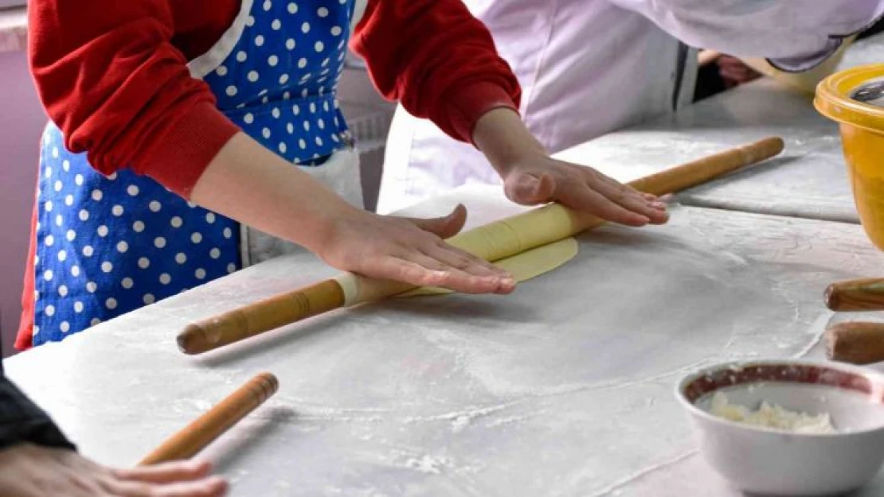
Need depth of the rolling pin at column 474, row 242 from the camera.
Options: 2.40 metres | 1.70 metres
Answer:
1.70 metres
